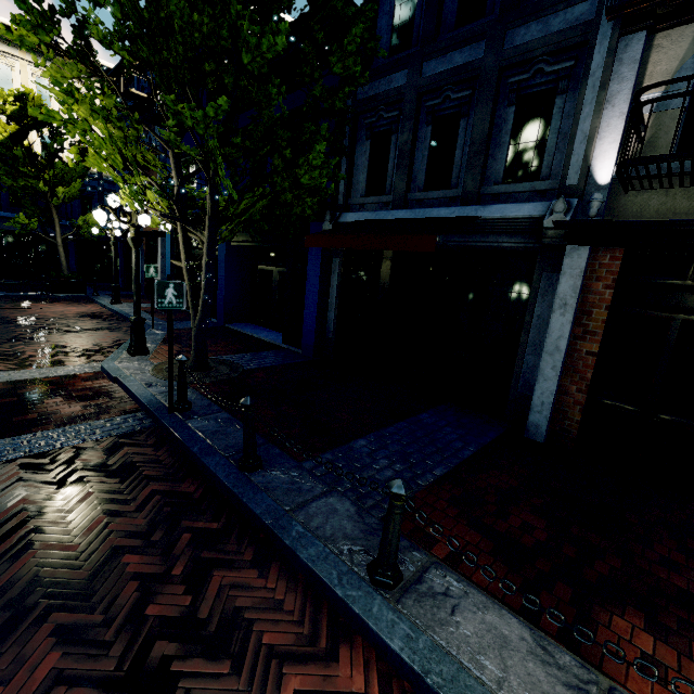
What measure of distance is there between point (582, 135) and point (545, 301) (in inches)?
97.6

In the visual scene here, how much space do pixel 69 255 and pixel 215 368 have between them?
2241 centimetres

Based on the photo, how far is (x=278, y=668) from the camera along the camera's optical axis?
221 centimetres

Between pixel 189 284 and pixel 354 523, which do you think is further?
pixel 189 284

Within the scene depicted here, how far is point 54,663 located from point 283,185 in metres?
6.32

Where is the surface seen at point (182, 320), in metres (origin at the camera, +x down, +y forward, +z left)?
(-1.00, 13.01, 6.16)

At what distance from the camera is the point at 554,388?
17.9 ft

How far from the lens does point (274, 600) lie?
2.65m

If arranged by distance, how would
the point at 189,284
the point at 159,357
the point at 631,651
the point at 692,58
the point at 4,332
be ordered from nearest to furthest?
1. the point at 631,651
2. the point at 692,58
3. the point at 189,284
4. the point at 159,357
5. the point at 4,332

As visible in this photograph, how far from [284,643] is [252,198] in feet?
23.2

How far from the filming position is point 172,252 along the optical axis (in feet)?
50.9

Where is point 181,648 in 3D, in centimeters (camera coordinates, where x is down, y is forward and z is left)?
(197, 226, 108)

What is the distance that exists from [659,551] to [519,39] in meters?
7.38

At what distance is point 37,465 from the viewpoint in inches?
155

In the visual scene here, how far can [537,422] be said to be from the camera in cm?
566

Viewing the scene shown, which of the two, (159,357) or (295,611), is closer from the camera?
(295,611)

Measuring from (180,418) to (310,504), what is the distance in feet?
8.83

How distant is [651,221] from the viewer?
14.7 feet

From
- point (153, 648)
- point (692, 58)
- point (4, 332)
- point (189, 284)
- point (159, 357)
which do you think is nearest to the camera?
point (153, 648)

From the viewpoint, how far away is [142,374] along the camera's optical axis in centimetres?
679

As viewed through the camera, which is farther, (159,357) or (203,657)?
(159,357)

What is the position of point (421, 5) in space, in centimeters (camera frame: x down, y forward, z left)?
(-708, 721, -154)

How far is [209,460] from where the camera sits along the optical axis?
4121 millimetres
